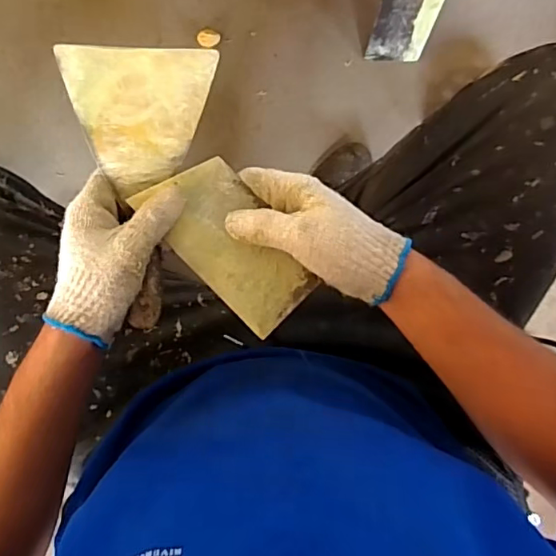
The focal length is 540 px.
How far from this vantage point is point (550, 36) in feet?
2.894

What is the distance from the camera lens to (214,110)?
0.879 metres

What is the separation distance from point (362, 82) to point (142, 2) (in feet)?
1.279

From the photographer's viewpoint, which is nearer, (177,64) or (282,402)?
(177,64)

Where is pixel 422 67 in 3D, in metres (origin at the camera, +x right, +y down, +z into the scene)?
(0.229, -0.339, 0.867)

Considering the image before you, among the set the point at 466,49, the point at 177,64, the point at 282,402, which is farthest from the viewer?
the point at 466,49

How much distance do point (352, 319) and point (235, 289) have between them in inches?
5.68

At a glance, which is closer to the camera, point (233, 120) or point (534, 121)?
point (534, 121)

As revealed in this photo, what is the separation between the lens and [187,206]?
393 mm

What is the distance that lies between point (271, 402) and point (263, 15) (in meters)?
0.688

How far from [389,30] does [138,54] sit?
568mm

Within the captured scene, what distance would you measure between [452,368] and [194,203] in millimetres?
223

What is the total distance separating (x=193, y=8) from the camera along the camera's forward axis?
2.808 ft

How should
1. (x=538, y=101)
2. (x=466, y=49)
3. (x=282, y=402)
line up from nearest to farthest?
1. (x=282, y=402)
2. (x=538, y=101)
3. (x=466, y=49)

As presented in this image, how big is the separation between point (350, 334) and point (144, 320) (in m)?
0.192

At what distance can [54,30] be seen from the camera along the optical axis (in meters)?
0.842

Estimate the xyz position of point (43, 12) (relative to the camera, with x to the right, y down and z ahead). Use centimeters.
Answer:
(-39.2, -44.5, 83.4)

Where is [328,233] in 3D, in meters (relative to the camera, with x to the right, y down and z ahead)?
(0.033, -0.031, 0.369)

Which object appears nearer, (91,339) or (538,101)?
(91,339)

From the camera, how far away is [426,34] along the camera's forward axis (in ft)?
2.649

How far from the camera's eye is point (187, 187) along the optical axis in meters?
0.390

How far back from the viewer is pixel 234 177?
0.400 metres

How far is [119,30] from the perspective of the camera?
2.817 feet
